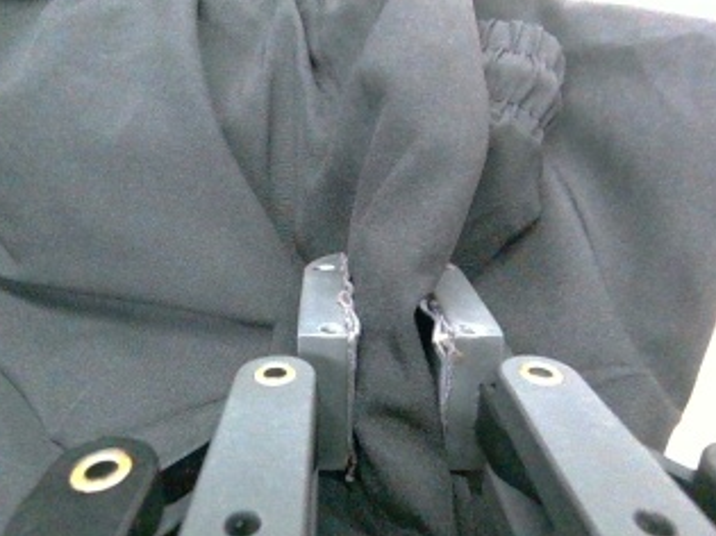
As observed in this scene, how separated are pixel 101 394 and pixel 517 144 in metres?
0.116

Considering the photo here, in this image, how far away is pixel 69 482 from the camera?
51mm

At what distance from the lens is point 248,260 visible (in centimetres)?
12.4

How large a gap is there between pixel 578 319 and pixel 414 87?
6.1 centimetres

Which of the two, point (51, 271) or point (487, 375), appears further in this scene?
point (51, 271)

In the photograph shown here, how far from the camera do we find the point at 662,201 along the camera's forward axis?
0.117 meters

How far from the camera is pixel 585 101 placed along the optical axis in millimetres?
133

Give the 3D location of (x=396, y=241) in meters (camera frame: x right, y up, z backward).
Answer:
(0.006, 0.004, -0.082)

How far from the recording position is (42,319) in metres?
0.143

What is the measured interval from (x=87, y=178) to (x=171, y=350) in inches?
2.12

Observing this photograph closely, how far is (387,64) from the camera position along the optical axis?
8.6 centimetres

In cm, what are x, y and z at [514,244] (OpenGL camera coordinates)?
(3.7, 0.6, -11.7)

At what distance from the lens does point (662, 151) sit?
12.2 cm

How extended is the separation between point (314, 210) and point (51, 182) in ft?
0.267

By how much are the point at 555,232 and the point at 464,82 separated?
4.8 cm

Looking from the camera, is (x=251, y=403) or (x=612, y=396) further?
(x=612, y=396)

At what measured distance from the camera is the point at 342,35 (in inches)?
4.65

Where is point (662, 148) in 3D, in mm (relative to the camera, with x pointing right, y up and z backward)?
(74, 29, -122)

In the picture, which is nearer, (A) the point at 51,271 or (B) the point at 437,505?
(B) the point at 437,505

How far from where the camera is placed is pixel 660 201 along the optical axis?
118mm

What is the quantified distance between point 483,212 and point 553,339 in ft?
0.102
